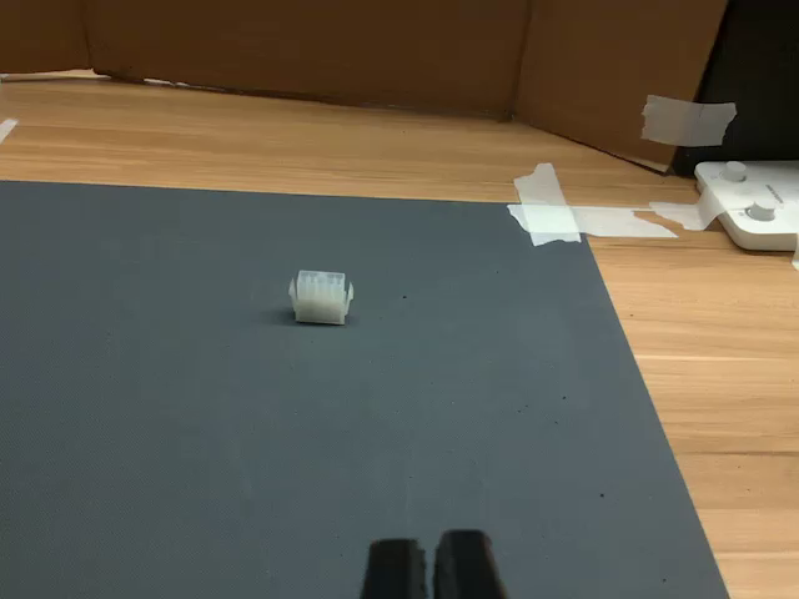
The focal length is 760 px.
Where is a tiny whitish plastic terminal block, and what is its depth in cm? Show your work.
Position in the image: (320, 296)
Opposite edges: (289, 295), (350, 299)
Size in the image = √((350 - 289)² + (299 - 295)²) = 61 px
Actual size ≈ 3.0 cm
Distance = focal length × actual size / size in the image = 760 × 3.0 / 61 = 37.4 cm
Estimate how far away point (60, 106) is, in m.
0.53
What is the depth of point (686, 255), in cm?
45.0
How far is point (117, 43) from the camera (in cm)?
54.9
